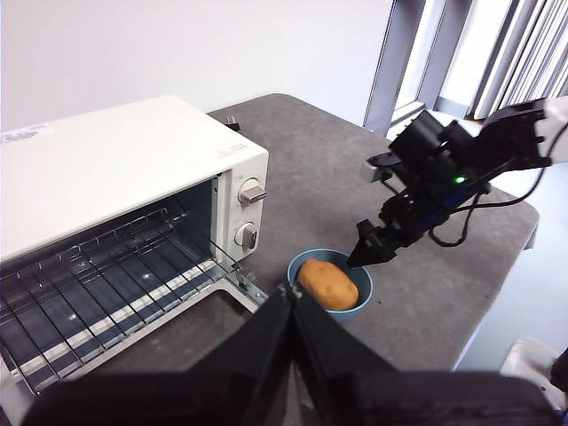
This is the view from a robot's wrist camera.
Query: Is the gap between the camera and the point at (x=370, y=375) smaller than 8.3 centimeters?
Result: yes
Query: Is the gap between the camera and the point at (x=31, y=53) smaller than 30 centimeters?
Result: no
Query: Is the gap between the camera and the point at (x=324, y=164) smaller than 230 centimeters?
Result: yes
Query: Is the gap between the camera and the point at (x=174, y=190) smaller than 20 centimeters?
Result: no
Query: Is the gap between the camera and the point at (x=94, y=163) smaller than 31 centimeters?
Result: no
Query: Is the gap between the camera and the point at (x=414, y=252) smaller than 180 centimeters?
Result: yes
